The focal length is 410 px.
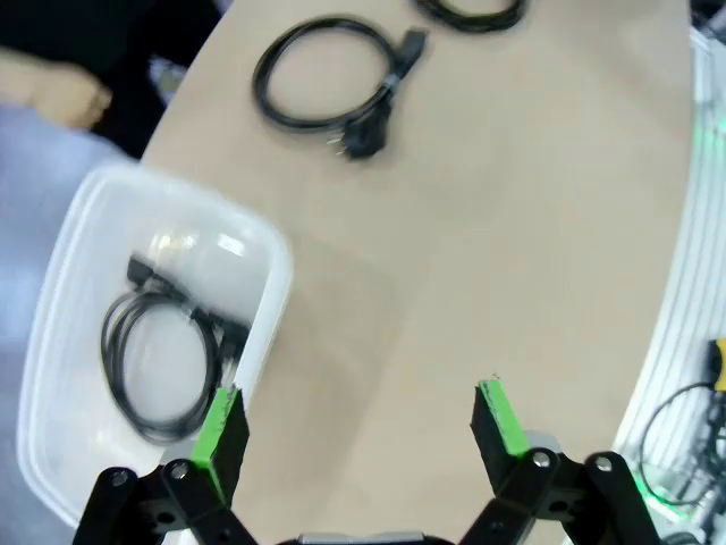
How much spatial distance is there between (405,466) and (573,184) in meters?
0.326

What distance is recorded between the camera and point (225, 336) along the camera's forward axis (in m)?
0.352

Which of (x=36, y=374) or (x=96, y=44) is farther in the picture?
(x=96, y=44)

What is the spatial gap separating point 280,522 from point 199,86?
0.490m

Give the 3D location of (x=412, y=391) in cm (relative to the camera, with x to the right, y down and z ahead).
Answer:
(4.6, 10.4, 37.2)

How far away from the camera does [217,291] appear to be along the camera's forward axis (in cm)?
38.5

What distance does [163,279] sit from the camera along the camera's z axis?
1.167 ft

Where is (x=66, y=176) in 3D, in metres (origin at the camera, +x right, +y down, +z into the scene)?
(-1.261, -0.436, 1.390)

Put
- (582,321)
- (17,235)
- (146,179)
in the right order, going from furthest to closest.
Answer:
1. (17,235)
2. (582,321)
3. (146,179)

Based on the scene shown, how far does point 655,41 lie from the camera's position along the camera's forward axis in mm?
380

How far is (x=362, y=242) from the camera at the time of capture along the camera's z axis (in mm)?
387

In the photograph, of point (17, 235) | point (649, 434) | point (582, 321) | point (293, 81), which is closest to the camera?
point (582, 321)

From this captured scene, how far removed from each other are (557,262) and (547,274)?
0.053 feet

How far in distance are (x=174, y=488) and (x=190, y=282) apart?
0.333m

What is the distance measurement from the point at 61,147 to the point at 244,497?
179.7 cm

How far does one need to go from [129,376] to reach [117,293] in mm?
90

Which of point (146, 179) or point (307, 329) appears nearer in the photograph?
point (146, 179)

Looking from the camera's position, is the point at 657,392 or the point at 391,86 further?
the point at 657,392

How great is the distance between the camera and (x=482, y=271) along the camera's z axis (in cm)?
37.6

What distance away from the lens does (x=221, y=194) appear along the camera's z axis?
1.319ft

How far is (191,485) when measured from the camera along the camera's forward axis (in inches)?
3.34

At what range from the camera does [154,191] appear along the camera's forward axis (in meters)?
0.315

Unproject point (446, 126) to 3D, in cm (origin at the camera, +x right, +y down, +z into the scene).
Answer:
(8.4, -15.3, 38.9)
